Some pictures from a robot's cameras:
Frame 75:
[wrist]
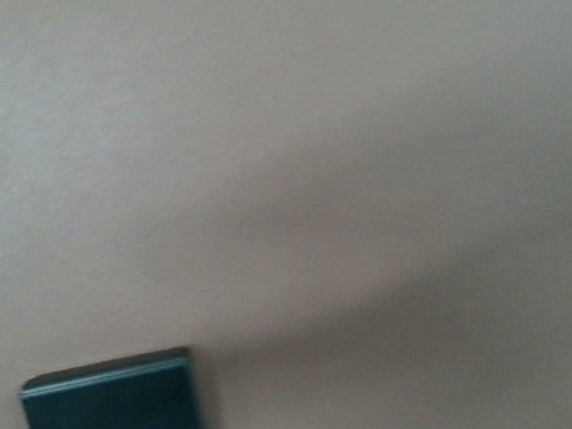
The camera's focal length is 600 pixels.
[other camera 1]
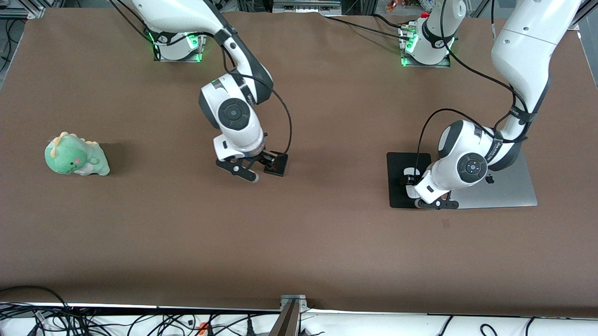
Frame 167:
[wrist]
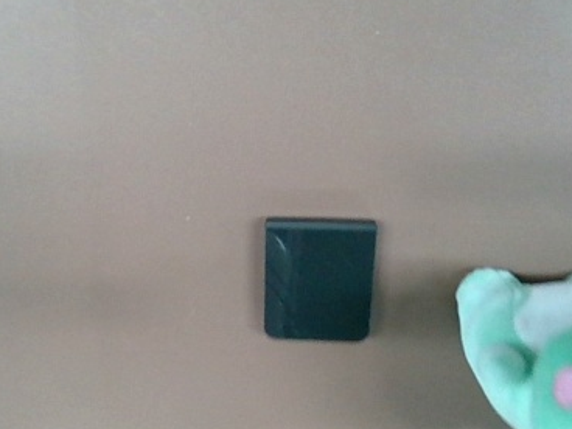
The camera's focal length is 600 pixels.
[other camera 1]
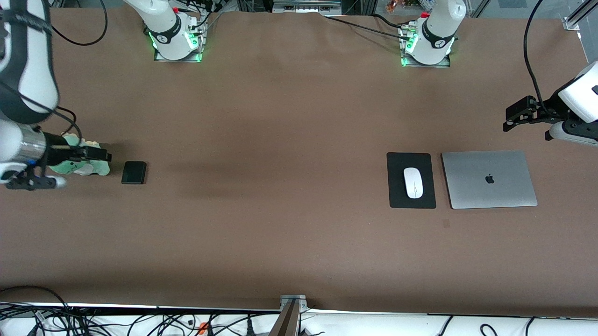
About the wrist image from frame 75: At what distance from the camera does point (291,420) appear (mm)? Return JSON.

{"result_mm": 263}

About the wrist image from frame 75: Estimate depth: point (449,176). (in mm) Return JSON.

{"result_mm": 262}

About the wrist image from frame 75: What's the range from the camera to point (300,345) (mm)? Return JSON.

{"result_mm": 261}

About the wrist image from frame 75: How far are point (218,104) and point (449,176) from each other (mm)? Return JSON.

{"result_mm": 101}

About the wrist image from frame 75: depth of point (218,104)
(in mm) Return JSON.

{"result_mm": 248}

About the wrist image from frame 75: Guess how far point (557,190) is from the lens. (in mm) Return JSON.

{"result_mm": 268}

